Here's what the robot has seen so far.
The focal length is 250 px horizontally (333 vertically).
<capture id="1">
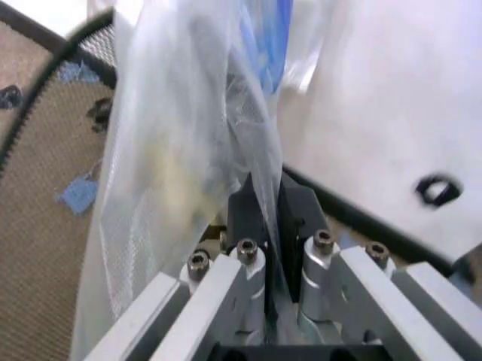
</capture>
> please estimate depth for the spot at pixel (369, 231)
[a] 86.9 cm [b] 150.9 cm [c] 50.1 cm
[c]
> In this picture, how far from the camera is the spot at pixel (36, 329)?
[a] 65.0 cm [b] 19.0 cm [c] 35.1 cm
[c]
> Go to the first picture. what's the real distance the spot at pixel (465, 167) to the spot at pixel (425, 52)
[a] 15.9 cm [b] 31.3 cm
[a]
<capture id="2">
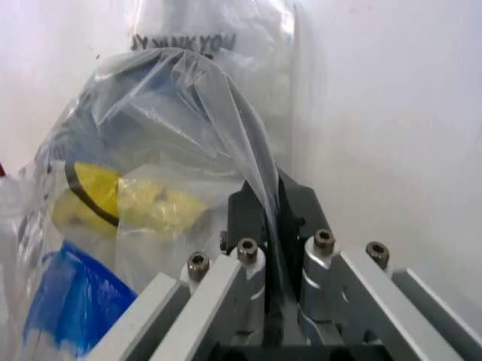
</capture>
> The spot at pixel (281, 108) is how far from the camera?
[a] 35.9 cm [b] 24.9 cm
[a]
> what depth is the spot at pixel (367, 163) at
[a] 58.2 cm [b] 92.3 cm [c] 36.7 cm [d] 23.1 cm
[c]
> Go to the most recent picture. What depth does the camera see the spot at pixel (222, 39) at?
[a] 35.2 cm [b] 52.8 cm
[a]
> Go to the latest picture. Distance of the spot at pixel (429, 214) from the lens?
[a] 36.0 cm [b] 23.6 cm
[a]
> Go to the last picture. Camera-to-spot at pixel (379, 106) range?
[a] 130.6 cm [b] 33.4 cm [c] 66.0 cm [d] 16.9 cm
[b]
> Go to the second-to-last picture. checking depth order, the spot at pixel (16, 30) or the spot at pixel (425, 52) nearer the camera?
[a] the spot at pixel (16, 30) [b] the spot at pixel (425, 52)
[b]
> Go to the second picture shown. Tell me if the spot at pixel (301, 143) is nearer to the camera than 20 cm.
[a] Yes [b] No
[b]
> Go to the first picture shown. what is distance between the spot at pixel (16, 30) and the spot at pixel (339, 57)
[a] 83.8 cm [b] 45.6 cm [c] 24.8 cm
[a]
